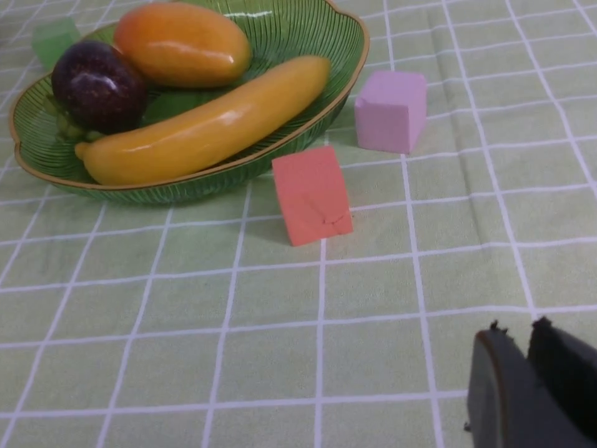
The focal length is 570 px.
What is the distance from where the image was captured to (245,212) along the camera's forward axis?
33.9 cm

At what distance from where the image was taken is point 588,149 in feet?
1.054

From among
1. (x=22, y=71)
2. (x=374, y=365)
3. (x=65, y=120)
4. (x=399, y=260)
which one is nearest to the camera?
(x=374, y=365)

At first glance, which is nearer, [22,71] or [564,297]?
[564,297]

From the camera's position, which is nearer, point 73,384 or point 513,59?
point 73,384

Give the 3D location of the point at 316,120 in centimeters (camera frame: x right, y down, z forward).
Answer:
(1.0, -5.9, 32.3)

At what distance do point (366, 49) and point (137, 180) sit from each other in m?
0.169

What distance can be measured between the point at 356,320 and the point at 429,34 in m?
0.278

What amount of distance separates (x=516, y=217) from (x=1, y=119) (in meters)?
0.424

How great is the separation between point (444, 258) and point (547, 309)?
5.3 centimetres

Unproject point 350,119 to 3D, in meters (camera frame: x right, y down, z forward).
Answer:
(0.035, -0.072, 0.388)

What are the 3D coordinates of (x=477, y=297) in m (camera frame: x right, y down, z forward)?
(0.083, 0.034, 0.263)

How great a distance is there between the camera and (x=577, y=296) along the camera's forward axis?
0.830 ft

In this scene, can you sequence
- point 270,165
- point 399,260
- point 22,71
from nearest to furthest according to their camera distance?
point 399,260, point 270,165, point 22,71

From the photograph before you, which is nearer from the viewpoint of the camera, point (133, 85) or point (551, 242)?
point (551, 242)

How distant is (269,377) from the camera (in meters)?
0.254

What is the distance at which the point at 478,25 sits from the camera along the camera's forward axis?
44.7 cm

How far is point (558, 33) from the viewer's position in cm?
41.6

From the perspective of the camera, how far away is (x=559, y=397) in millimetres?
91

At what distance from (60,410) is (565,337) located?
237mm

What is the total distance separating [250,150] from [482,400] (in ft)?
0.992

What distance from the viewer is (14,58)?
0.582 m

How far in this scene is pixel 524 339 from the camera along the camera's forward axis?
0.243m
